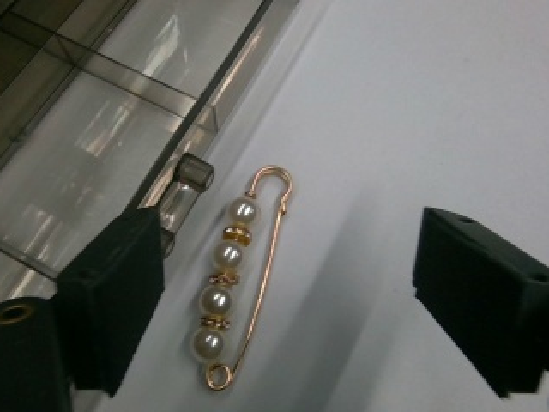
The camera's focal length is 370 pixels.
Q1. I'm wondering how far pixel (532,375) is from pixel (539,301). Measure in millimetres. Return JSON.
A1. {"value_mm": 15}

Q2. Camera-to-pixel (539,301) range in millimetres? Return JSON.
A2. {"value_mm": 65}

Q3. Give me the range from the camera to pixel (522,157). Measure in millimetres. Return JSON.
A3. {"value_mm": 148}

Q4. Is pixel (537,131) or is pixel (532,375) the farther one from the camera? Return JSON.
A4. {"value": "pixel (537,131)"}

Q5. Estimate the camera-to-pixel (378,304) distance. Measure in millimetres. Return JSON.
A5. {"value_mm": 128}

